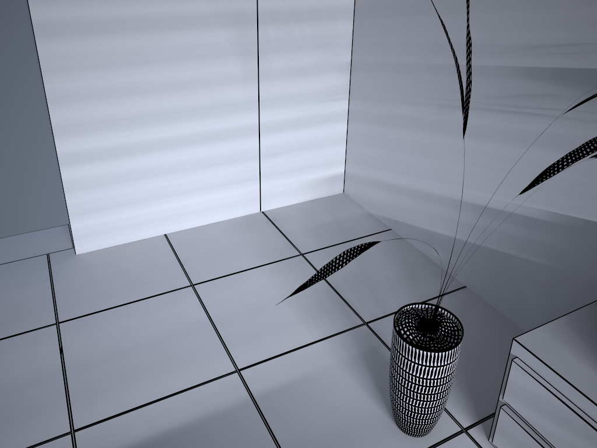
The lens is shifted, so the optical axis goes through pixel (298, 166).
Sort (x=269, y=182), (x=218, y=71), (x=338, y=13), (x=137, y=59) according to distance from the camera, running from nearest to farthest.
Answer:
(x=137, y=59), (x=218, y=71), (x=338, y=13), (x=269, y=182)

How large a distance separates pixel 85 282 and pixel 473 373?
181cm

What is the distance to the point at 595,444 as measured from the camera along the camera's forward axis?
4.40 feet

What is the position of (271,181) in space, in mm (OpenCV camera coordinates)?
(-162, 91, 3134)

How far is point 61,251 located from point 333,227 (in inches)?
59.1

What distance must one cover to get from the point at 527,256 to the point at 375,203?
1092 millimetres

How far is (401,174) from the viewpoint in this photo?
2836 millimetres

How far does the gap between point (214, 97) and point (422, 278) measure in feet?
4.70

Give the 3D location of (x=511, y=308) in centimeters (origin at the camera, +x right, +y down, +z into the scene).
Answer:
(95, 63, 229)

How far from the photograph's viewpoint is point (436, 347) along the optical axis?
1.57 metres

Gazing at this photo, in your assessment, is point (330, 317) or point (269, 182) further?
point (269, 182)

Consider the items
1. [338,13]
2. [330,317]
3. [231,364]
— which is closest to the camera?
[231,364]

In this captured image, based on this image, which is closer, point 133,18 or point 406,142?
point 133,18

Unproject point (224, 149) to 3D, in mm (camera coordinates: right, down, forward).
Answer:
(-416, -100, 2899)

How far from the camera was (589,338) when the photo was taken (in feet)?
5.15

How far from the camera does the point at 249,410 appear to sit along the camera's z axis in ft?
6.05

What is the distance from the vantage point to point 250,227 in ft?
9.87

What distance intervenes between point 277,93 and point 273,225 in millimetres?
770

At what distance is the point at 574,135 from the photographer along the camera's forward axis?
1.87 meters

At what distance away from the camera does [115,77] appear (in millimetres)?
2478

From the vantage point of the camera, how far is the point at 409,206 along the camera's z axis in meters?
2.82

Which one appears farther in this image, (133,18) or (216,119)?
(216,119)

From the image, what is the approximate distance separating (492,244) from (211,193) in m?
1.53
